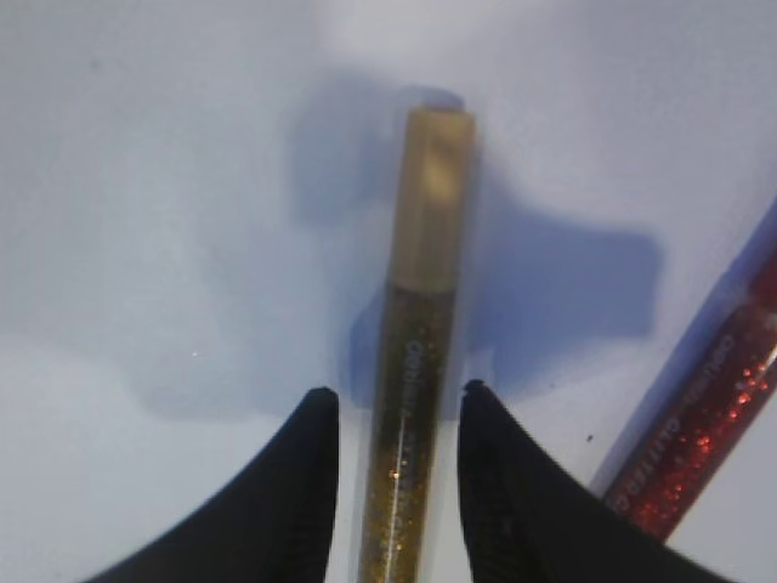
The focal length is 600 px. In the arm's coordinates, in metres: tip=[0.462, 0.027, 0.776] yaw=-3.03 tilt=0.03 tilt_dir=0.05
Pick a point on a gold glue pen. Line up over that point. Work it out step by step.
Gold glue pen: pixel (419, 352)
Going straight down, the gripper lands at: (400, 422)
Offset right in the picture ≈ 0.004 m
Offset up in the picture ≈ 0.016 m
Picture right, in the arm's axes = (cos(yaw), sin(yaw)) = (cos(-3.03), sin(-3.03)) = (-0.994, -0.111)
Picture up, in the arm's axes = (-sin(yaw), cos(yaw)) = (0.111, -0.994)
Move = offset right × picture right + offset up × picture up = 0.004 × (-0.994, -0.111) + 0.016 × (0.111, -0.994) = (-0.002, -0.016) m
Target = tip + move = (0.462, 0.027) + (-0.002, -0.016) = (0.460, 0.011) m
Distance to move = √((-0.002)² + (-0.016)²) = 0.016 m
Lined up already (within 0.02 m)? 0.016 < 0.02, so yes
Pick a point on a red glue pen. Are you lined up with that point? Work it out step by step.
Red glue pen: pixel (710, 402)
Going straight down, the gripper lands at: (400, 422)
Offset right in the picture ≈ 0.062 m
Offset up in the picture ≈ 0.006 m
Picture right, in the arm's axes = (cos(yaw), sin(yaw)) = (cos(-3.03), sin(-3.03)) = (-0.994, -0.111)
Picture up, in the arm's axes = (-sin(yaw), cos(yaw)) = (0.111, -0.994)
Move = offset right × picture right + offset up × picture up = 0.062 × (-0.994, -0.111) + 0.006 × (0.111, -0.994) = (-0.061, -0.013) m
Target = tip + move = (0.462, 0.027) + (-0.061, -0.013) = (0.401, 0.014) m
Distance to move = √((-0.061)² + (-0.013)²) = 0.062 m
Lined up (within 0.02 m)? 0.062 ≥ 0.02, so no
